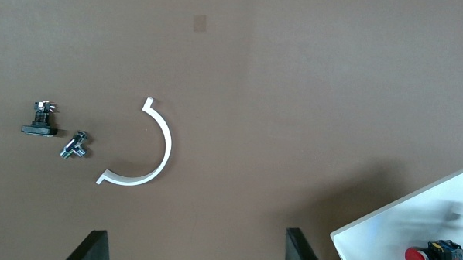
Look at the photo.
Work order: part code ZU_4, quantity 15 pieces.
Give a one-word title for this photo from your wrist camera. Workspace
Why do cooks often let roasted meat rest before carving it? Resting lets the juices settle back through the meat, so less runs out when it is cut.
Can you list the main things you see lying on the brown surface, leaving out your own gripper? Two small black parts, a white curved piece, and a white panel or box
Along the hand's up/down axis, how far is the point near (x=423, y=258) from the gripper's pointing line? [meters] Down 0.165 meters.
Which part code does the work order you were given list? ZU_4
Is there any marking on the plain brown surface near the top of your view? Yes, there is a faint, slightly darker rectangular patch near the top.
Need the left-right offset of the point near (x=423, y=258) wrt the fingertips. [meters] Right 0.318 meters.
What distance along the pointing axis separates the jaws from the point near (x=423, y=258)? [meters] ~0.267 meters.
